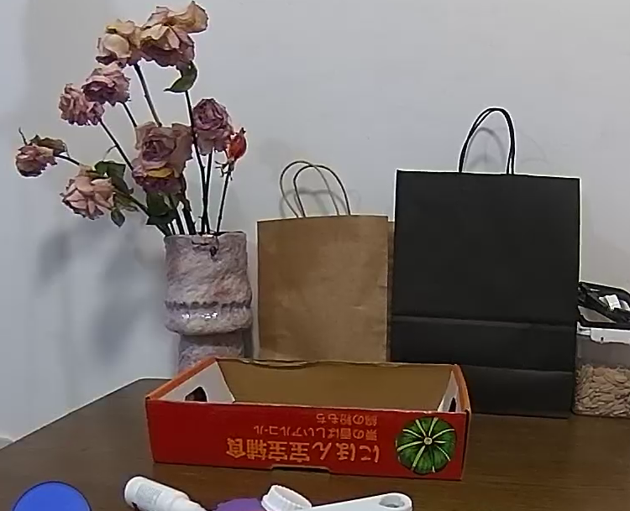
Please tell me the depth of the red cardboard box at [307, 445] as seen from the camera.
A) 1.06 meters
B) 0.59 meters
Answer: B)
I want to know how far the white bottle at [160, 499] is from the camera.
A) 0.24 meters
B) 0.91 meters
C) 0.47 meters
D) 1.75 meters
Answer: C)
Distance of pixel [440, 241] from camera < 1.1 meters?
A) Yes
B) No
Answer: A)
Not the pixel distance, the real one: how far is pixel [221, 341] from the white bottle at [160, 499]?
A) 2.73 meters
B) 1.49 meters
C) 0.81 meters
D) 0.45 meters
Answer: D)
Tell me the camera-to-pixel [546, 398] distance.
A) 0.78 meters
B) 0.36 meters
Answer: A)
